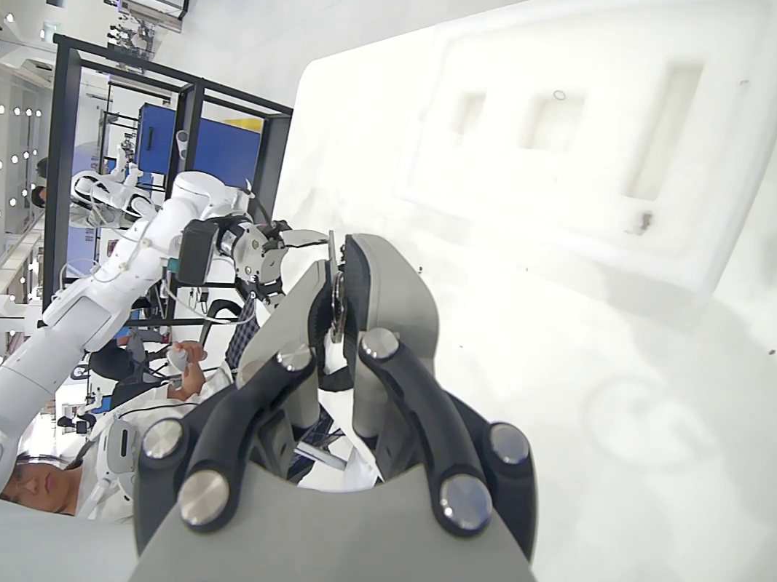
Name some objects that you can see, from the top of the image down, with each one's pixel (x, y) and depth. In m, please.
black metal frame: [73, 55], 0.884 m
blue panel: [156, 124], 1.852 m
blue panel: [228, 153], 2.126 m

